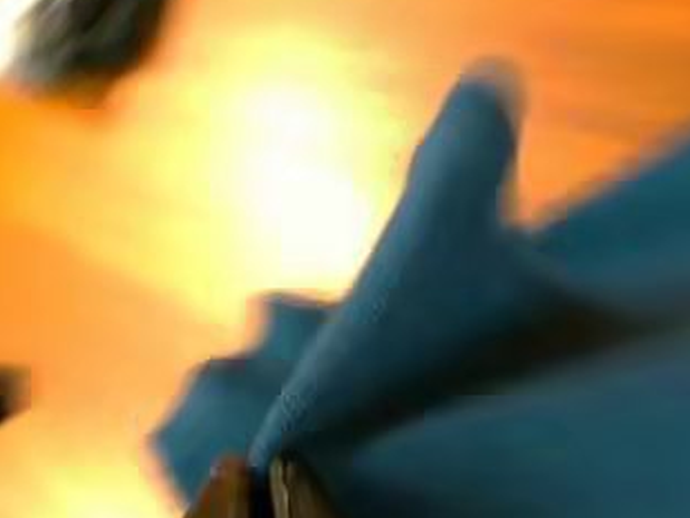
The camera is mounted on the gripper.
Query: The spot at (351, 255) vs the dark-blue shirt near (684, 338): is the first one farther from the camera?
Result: yes
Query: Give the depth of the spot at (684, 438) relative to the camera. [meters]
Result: 0.305 meters
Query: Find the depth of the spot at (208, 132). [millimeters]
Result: 445 millimeters
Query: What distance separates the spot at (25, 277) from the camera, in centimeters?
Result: 49.5 centimeters
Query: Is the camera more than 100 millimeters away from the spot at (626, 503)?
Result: yes
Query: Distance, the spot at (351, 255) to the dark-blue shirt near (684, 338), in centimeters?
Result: 15.9 centimeters
